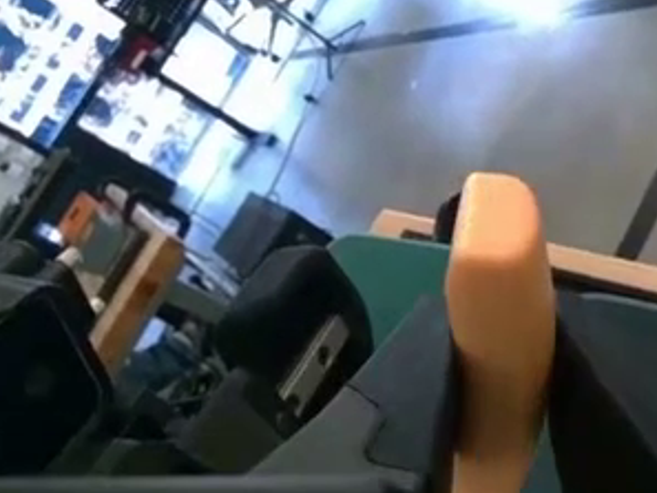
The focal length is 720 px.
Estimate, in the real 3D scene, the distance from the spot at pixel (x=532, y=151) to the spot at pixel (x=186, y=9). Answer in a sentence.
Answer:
The Euclidean distance from the spot at pixel (x=532, y=151) to the spot at pixel (x=186, y=9) measures 2.84 m.
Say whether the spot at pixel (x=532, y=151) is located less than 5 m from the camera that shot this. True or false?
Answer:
true
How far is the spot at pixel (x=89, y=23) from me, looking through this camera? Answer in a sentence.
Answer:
As far as I can tell, the spot at pixel (x=89, y=23) is 4.35 m from the camera.
